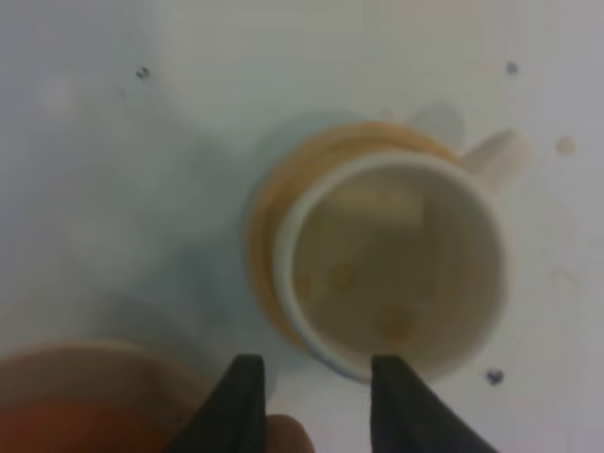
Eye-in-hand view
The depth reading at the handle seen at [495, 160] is 7 inches.
